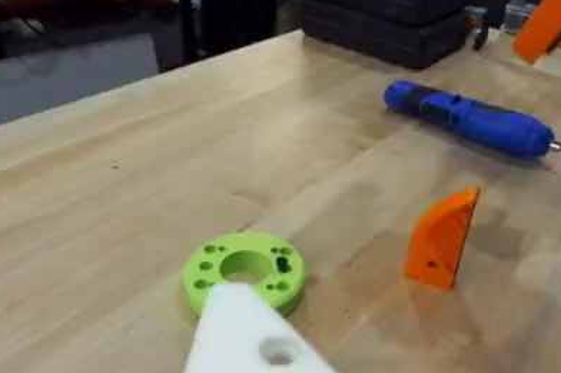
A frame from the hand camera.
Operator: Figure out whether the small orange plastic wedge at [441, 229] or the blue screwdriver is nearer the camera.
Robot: The small orange plastic wedge
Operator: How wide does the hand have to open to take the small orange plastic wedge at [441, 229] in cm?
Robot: Approx. 3.8 centimeters
